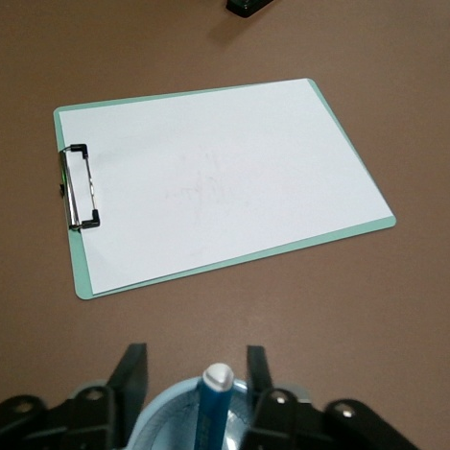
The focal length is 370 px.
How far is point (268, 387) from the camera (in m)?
0.12
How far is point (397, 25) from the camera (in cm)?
56.1
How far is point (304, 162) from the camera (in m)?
0.40
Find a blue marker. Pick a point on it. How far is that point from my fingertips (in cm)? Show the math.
Where the fingertips would meet: at (198, 367), depth ≈ 16.4 cm
Blue marker: at (215, 388), depth ≈ 16.8 cm
Ahead = object depth - fingertip depth = 16.8 - 16.4 = 0.4 cm
Right of the fingertips ≈ 0.7 cm
Down from the fingertips ≈ 1.1 cm
Straight-line distance = sqrt(ahead^2 + right^2 + down^2) = sqrt(0.4^2 + 0.7^2 + 1.1^2) = 1.4 cm
